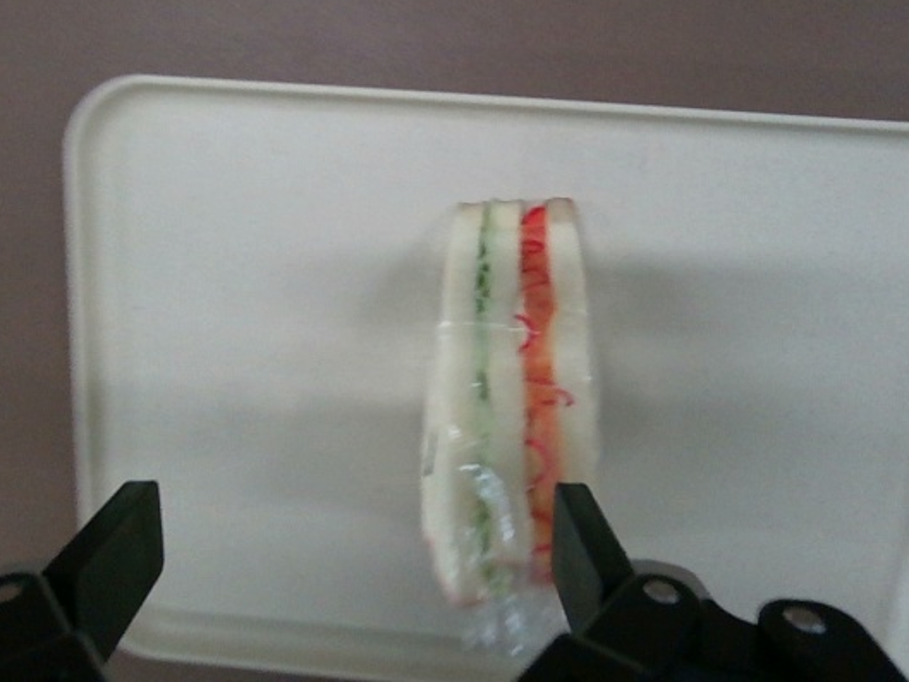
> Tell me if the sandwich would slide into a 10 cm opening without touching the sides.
Yes.
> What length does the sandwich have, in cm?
13.7
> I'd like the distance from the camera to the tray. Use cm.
29.1
